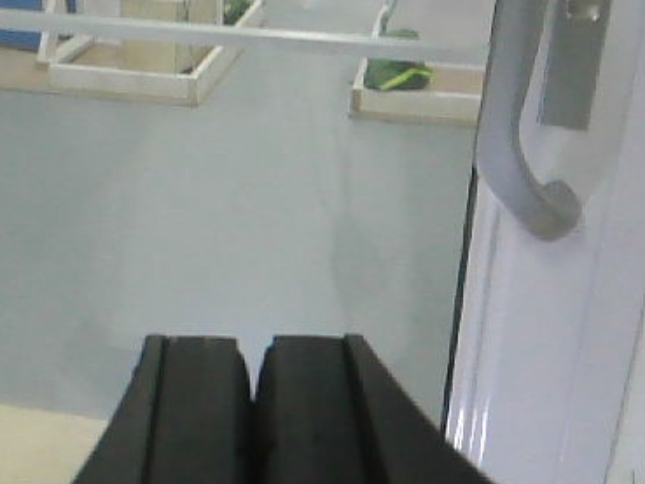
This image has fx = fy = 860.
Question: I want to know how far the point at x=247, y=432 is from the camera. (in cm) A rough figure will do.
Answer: It's about 10 cm away.

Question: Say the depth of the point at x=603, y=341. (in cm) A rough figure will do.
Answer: About 56 cm.

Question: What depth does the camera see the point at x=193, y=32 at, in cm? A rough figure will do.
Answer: I'd say 51 cm.

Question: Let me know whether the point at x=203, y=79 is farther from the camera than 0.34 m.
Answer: Yes

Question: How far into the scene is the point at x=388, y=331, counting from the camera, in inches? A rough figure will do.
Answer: Close to 24 in.

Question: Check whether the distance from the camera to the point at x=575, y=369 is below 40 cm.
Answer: No

